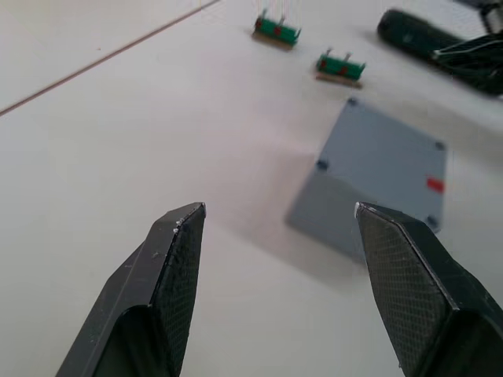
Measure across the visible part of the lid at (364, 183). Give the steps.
Physical size ≈ 6.9 cm
Endpoints: (318, 159), (440, 223)
Size in pixels = sqrt((440 - 318)^2 + (223 - 159)^2) = 138 px
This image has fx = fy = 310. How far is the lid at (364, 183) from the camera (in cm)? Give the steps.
Depth = focal length * physical size / size in pixels = 310 * 6.9 / 138 = 15.5 cm
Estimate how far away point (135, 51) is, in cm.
26.4
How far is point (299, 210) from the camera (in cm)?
18.7
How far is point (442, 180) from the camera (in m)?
0.17
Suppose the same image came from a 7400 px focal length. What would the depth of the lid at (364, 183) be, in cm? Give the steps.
Depth = focal length * physical size / size in pixels = 7400 * 6.9 / 138 = 370.0 cm
